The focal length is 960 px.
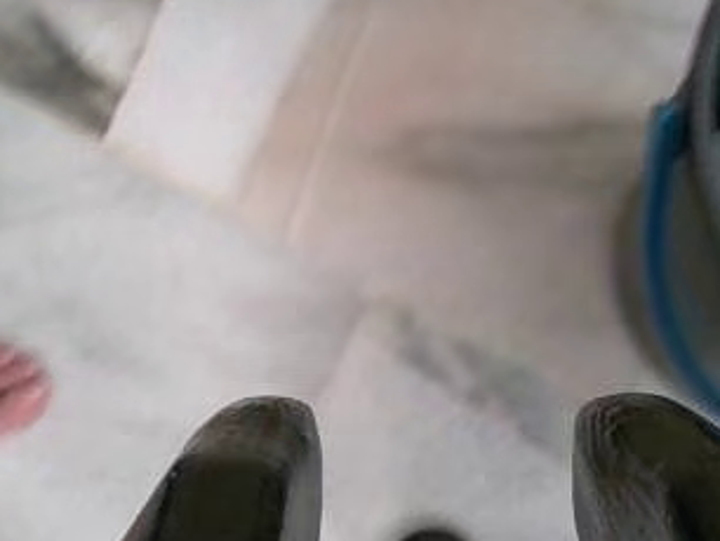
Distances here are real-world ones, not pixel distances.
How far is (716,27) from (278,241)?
1.188 feet

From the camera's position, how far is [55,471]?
2.160ft

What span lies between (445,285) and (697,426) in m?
0.59

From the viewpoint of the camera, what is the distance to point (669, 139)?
0.42 metres

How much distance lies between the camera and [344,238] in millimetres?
687

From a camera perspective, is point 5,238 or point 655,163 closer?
point 655,163

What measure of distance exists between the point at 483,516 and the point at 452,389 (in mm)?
90

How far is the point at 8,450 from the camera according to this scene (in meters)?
0.66

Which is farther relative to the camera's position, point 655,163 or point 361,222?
point 361,222

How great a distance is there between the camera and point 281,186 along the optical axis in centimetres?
69.7

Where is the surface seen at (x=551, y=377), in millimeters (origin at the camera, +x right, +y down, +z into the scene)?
(133, 75, 657)

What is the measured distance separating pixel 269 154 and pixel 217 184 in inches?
1.72

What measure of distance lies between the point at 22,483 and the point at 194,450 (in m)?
0.64

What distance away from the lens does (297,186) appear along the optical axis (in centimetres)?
69.7

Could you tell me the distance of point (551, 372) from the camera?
2.158ft

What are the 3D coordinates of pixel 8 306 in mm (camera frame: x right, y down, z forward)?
(-254, 27, 688)

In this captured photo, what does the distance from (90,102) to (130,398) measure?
0.733ft

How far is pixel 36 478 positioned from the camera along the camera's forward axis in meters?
0.66

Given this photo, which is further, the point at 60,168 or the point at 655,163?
the point at 60,168

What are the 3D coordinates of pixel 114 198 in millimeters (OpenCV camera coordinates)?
(-179, -51, 702)

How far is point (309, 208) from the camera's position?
0.69m
